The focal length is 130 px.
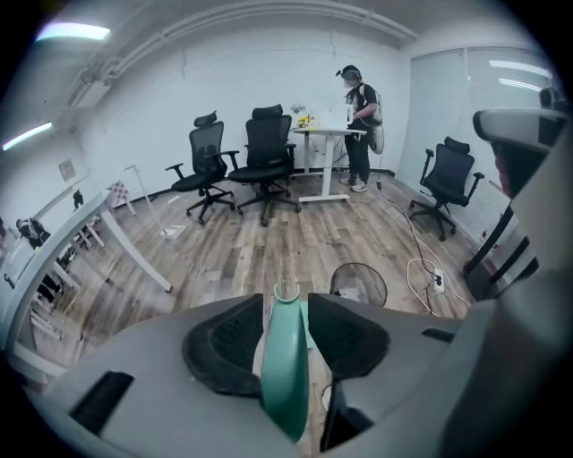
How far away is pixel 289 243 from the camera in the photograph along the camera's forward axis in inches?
42.05

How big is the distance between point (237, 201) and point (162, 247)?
3.375 ft

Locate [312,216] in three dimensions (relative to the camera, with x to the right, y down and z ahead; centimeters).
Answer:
(24.5, -12.6, 132.9)

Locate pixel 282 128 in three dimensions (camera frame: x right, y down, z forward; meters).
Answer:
(-0.053, -1.101, 1.268)

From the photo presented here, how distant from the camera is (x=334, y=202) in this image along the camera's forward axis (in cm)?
152.2

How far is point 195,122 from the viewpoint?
48.64 inches

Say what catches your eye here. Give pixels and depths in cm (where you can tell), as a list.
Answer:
- teal handle (285, 358)
- can (358, 284): 74.7 cm

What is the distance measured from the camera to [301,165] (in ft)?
7.838

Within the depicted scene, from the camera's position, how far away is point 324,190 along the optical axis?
1421 millimetres

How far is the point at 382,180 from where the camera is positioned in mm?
2132

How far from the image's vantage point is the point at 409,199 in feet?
5.126

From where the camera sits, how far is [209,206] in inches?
65.83

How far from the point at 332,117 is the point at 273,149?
0.673 m

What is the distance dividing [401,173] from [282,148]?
2.487 m

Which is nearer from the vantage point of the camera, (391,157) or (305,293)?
(305,293)

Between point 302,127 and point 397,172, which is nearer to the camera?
point 302,127

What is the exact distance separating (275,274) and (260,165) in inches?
45.09
